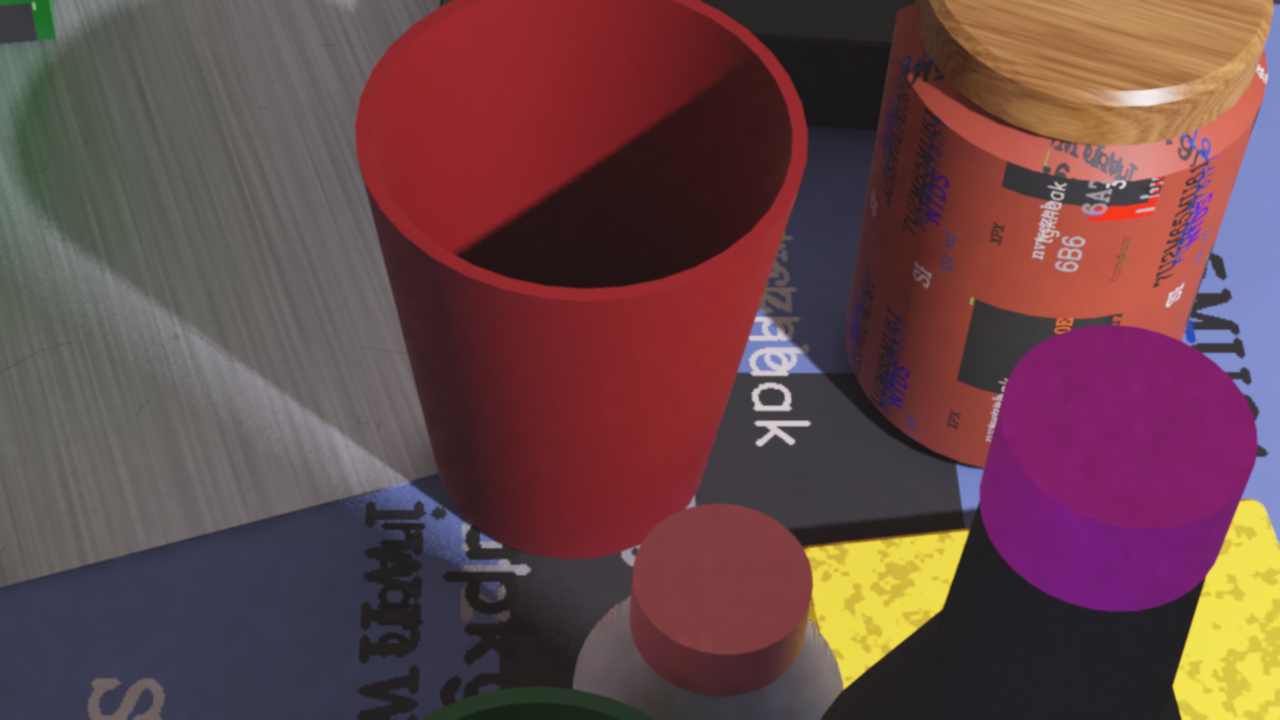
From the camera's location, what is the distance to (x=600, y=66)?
1.741ft

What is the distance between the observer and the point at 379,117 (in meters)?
0.496

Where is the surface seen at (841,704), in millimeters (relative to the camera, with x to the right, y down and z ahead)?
(29, 50, 363)

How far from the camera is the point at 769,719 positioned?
16.52 inches

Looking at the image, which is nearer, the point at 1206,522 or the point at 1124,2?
the point at 1206,522

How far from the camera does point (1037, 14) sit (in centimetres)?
49.1

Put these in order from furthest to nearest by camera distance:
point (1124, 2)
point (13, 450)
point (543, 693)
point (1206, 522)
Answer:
point (13, 450) > point (1124, 2) > point (543, 693) > point (1206, 522)

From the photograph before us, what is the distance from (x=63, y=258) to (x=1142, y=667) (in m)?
0.362

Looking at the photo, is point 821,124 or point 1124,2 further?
point 821,124

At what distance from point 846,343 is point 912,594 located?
88 mm

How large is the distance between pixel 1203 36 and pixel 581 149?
13.7cm

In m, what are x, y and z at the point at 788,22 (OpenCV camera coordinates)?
(0.037, -0.084, 0.618)

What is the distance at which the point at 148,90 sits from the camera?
0.637 m

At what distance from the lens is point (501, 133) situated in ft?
1.765

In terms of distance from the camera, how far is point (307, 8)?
65.9cm

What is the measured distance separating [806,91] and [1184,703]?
198 millimetres

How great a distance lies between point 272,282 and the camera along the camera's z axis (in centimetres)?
59.9

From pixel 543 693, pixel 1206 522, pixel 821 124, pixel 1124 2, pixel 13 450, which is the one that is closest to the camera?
pixel 1206 522

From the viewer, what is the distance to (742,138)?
52.0 centimetres

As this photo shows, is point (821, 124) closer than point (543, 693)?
No

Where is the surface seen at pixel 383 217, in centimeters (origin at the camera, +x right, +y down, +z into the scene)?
(-4.9, -2.7, 47.6)

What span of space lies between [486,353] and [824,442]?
0.389 ft

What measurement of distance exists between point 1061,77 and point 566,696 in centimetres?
16.2
